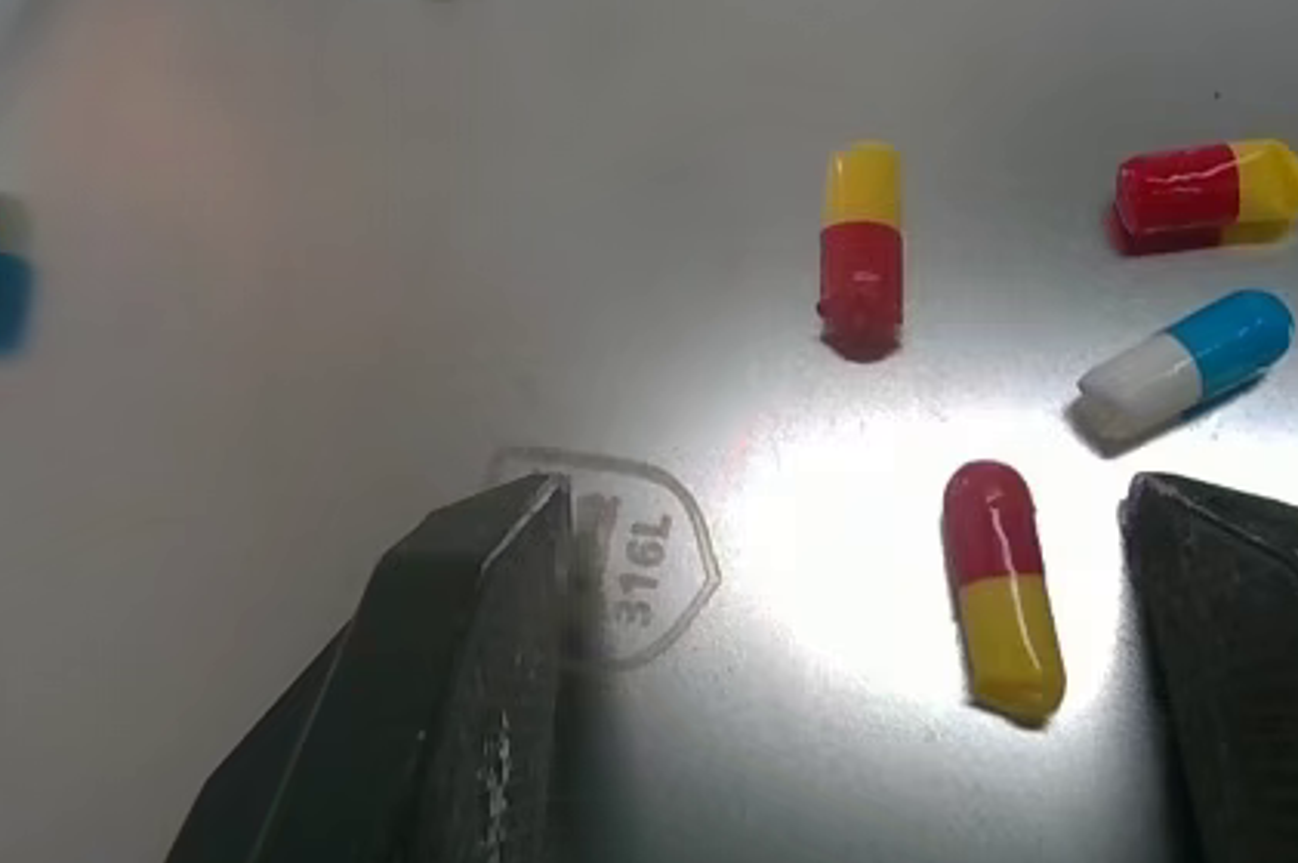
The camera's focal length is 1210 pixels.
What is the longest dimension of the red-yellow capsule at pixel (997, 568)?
2.2 cm
